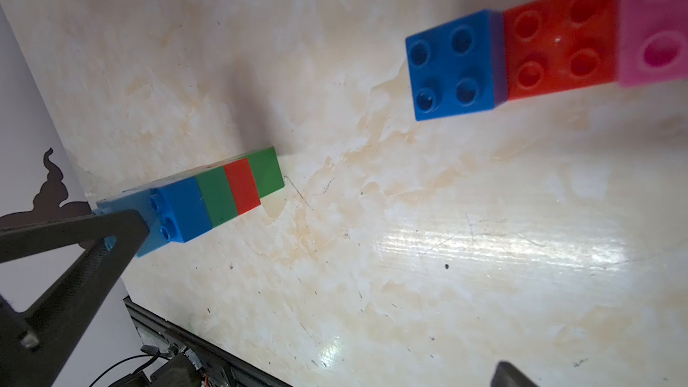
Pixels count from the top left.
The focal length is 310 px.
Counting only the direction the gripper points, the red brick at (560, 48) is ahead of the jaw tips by 6.2 cm.
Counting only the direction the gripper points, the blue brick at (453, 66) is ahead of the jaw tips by 6.5 cm.
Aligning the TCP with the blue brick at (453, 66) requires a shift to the right.
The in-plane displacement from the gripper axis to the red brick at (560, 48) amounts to 7.8 cm right and 8.6 cm up.
